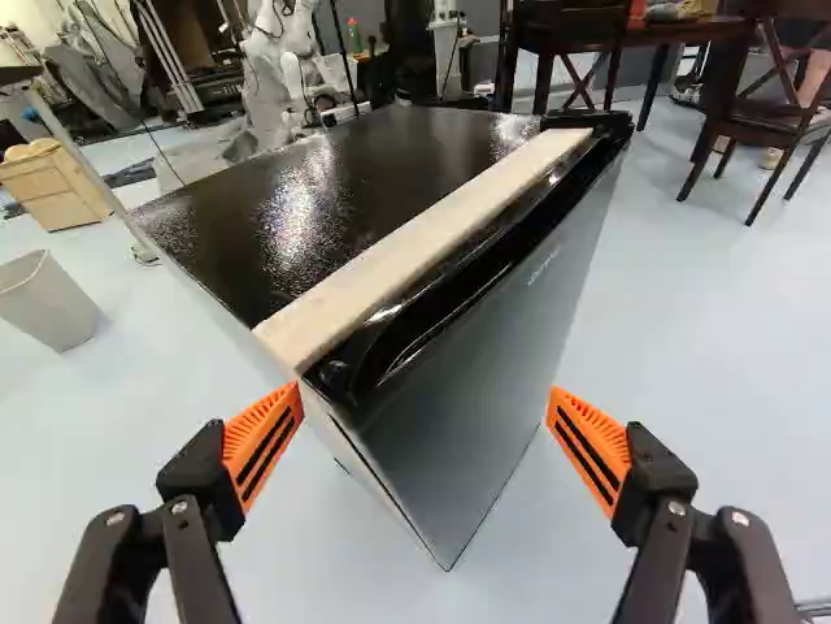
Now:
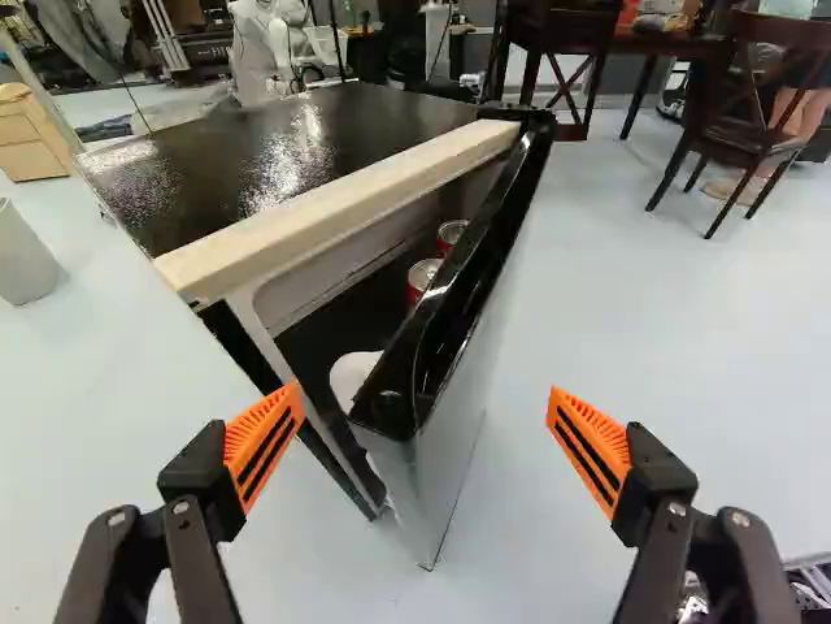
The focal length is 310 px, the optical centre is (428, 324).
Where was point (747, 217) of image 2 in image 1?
[785, 199]
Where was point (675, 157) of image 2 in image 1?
[701, 144]
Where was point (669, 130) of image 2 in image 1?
[687, 117]
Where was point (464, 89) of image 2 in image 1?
[479, 99]
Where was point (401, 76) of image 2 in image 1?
[408, 94]
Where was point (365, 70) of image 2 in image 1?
[374, 93]
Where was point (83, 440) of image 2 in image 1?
[135, 484]
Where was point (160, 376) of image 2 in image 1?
[205, 413]
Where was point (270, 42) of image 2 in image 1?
[282, 76]
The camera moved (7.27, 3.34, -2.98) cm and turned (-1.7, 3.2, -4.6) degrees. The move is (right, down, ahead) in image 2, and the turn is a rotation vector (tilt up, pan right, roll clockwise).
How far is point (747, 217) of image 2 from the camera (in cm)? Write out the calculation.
Same point in image 1: (785, 199)
Lens distortion: too large to triangulate
Depth by eye ~ 174.1 cm
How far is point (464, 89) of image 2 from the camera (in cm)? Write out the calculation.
Same point in image 1: (479, 99)
Lens distortion: small
Corrected for the turn = (479, 99) rotated by (1.7, -3.2, 4.6) degrees = (481, 91)
Parallax in x = 481 - 464 = 17 px
Pixels from centre = 481 - 428 = 53 px
Depth = (focal length * move right - pixels from centre * move ahead) / parallax = (310 * 7.27 - 53 * (-2.98)) / 17 = (2253.7 - (-157.94)) / 17 = 2411.64 / 17 = 141.9 cm
